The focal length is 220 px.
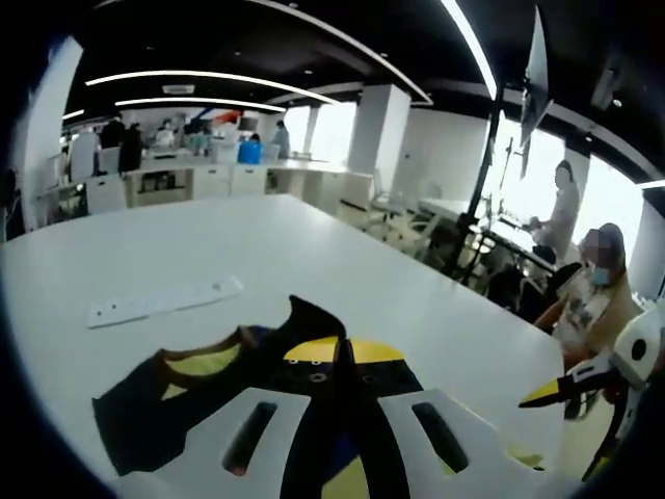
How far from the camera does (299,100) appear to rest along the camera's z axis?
5147mm

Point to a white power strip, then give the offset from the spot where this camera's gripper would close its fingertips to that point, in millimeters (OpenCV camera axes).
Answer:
[161, 299], offset (-277, 34, 125)

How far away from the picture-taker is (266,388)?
0.068 meters

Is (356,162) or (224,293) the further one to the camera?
(356,162)

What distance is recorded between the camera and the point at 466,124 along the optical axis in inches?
128.72

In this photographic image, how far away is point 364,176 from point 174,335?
10.215ft

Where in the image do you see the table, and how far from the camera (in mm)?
(312, 244), 544 mm

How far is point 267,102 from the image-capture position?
17.014 ft

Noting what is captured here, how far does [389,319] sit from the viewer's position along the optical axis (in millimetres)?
338

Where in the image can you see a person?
(597, 301)

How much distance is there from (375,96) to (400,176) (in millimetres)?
1766

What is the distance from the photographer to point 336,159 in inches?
192.36

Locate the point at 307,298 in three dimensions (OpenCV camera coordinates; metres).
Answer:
(-0.056, 0.086, 0.349)

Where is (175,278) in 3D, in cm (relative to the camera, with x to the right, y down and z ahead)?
(-29.5, 5.7, 30.5)

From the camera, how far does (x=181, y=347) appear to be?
0.196 meters

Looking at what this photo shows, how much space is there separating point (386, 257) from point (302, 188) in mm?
2677

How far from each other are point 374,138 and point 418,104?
145.6 cm

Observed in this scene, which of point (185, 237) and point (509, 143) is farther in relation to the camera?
point (509, 143)

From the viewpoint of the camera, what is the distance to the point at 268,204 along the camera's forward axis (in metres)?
0.800

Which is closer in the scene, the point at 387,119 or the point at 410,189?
the point at 387,119
